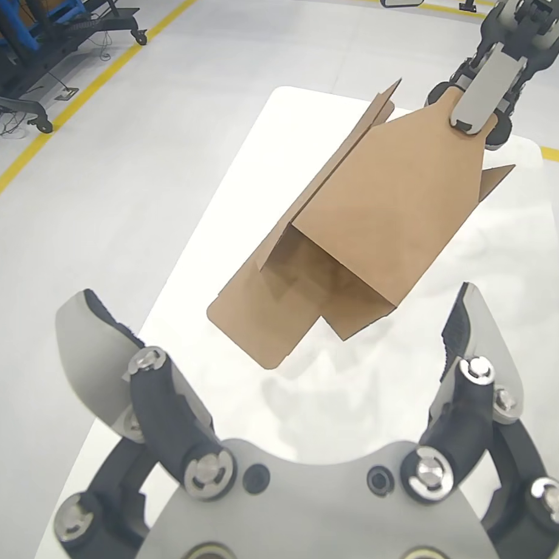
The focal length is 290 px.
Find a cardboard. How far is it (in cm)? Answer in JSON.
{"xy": [387, 203], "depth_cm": 16.9}
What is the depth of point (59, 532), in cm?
5.6
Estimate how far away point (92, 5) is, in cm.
210.0
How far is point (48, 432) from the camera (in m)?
0.845
